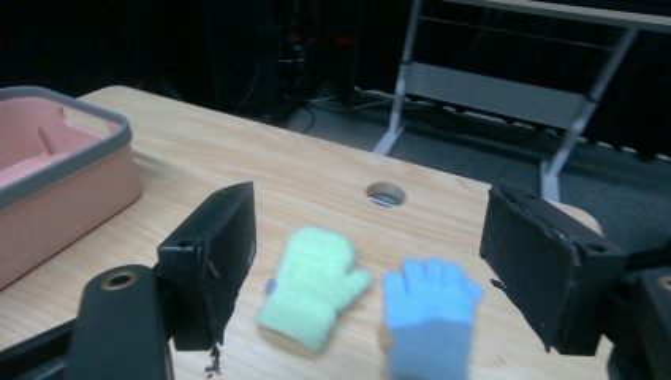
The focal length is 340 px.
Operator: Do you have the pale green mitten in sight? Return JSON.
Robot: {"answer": true}
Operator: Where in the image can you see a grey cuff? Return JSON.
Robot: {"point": [429, 352]}
